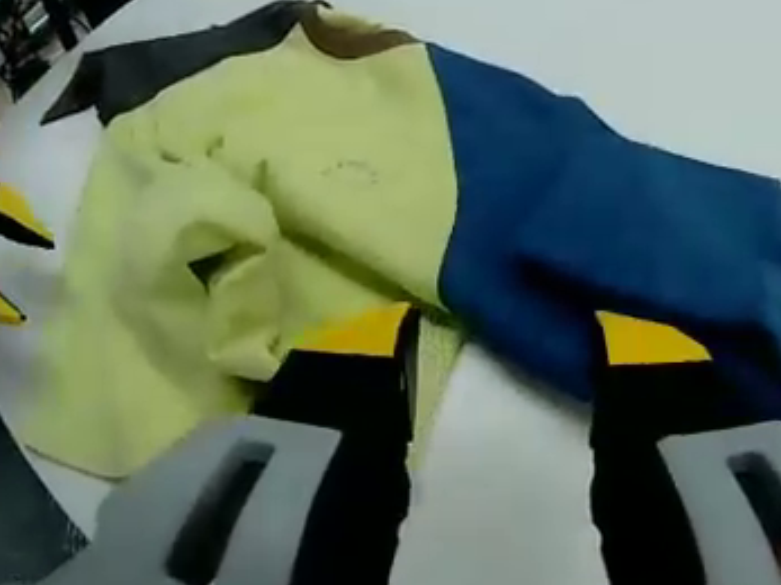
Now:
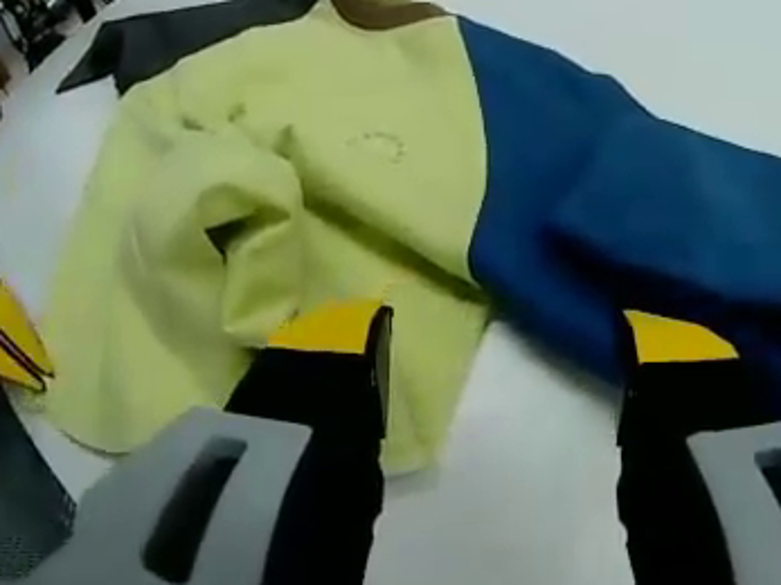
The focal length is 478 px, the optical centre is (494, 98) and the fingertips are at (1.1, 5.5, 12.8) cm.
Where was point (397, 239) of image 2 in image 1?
[370, 267]
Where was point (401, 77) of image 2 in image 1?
[372, 105]
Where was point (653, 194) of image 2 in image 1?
[619, 214]
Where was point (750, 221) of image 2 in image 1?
[716, 237]
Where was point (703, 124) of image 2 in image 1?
[670, 143]
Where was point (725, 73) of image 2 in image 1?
[694, 88]
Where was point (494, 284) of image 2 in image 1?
[465, 308]
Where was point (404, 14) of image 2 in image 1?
[374, 42]
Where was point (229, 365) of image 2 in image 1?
[221, 391]
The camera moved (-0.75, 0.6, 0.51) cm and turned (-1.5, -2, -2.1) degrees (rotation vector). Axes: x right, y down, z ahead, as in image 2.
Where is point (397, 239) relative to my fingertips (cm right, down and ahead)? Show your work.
In image 1: (370, 267)
Lens distortion: too large to triangulate
Depth ≈ 17.2 cm
Right of the camera ≈ -3.7 cm
Down from the camera ≈ 5.3 cm
From the fingertips = (right, down, depth) - fingertips = (-3.7, 5.3, 17.2) - (1.1, 5.5, 12.8) = (-4.8, -0.2, 4.4) cm
Between the fingers? no
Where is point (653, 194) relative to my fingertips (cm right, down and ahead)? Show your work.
In image 1: (619, 214)
Lens distortion: too large to triangulate
Depth ≈ 17.2 cm
Right of the camera ≈ 6.0 cm
Down from the camera ≈ 3.7 cm
From the fingertips = (right, down, depth) - fingertips = (6.0, 3.7, 17.2) - (1.1, 5.5, 12.8) = (4.9, -1.8, 4.4) cm
Between the fingers? no
